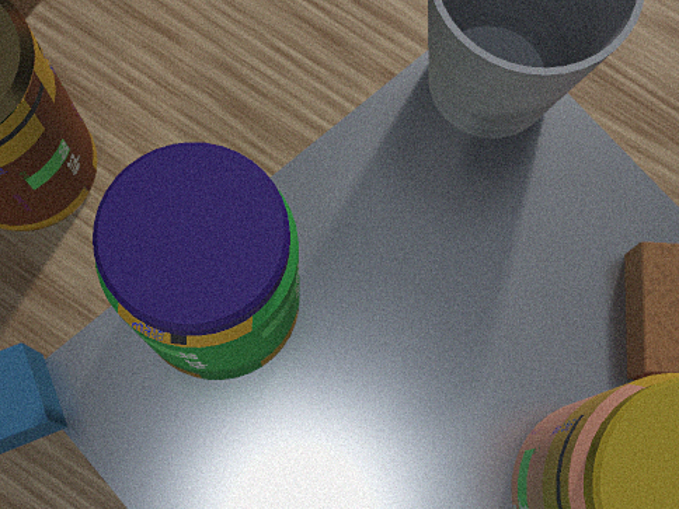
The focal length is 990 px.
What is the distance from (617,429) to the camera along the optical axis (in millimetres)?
330

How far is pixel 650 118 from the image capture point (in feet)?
1.621

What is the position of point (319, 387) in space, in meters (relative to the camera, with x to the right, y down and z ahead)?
(-0.009, 0.062, 0.455)

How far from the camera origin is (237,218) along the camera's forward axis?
0.345 metres

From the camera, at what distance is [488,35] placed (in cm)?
49.7

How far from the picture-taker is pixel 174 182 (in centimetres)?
34.7

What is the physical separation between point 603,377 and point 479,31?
18.3 centimetres

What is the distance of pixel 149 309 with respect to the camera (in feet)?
1.102

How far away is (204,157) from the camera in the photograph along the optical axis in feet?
1.147

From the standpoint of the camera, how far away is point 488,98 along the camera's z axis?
1.397 ft

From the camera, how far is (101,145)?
1.575 ft

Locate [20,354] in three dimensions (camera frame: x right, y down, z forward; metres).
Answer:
(-0.134, 0.042, 0.418)

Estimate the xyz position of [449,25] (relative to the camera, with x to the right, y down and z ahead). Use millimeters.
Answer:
(43, -90, 387)
